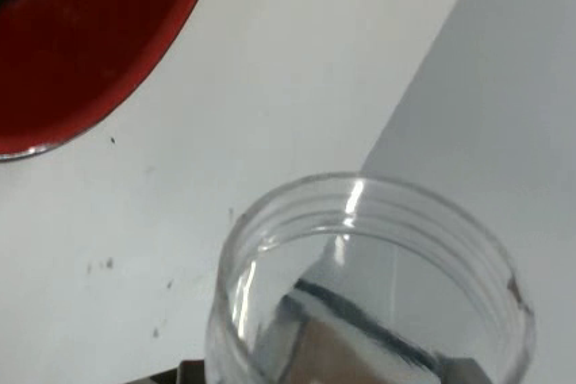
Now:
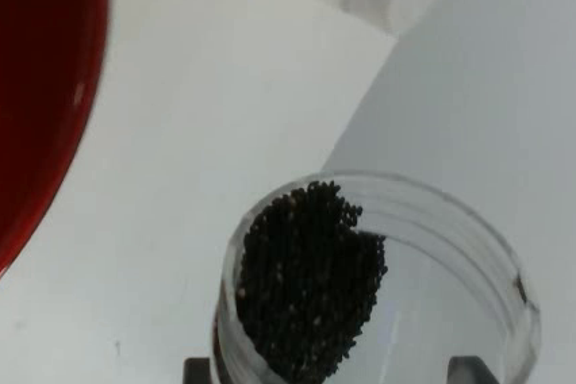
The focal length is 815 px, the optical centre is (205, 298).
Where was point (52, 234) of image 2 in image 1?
[180, 79]
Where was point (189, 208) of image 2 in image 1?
[300, 77]
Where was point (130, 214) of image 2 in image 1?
[247, 72]
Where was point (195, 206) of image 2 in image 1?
[305, 75]
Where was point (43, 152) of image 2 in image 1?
out of view
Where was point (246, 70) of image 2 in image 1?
out of view
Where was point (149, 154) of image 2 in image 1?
[267, 9]
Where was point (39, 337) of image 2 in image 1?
[165, 188]
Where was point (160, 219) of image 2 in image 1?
[273, 84]
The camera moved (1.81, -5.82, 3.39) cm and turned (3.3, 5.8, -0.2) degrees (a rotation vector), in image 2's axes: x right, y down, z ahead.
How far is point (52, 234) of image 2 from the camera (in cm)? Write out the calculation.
Same point in image 1: (180, 79)
Lens distortion: small
Without the rotation = (180, 79) rotated by (-3.3, -5.8, 0.2) degrees = (98, 127)
Parallax in y = 127 - 234 = -107 px
Pixels from centre = 127 - 298 = -171 px
Depth = (focal length · move down - pixels from centre · move ahead) / parallax = (815 · (-5.82) - (-171) · 3.39) / (-107) = (-4743.3 - (-579.69)) / (-107) = -4163.61 / (-107) = 38.9 cm
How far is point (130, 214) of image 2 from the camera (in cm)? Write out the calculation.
Same point in image 1: (247, 72)
Lens distortion: small
Without the rotation = (247, 72) rotated by (-3.3, -5.8, 0.2) degrees = (165, 122)
Parallax in y = 122 - 214 = -92 px
Pixels from centre = 122 - 298 = -176 px
Depth = (focal length · move down - pixels from centre · move ahead) / parallax = (815 · (-5.82) - (-176) · 3.39) / (-92) = (-4743.3 - (-596.64)) / (-92) = -4146.66 / (-92) = 45.1 cm
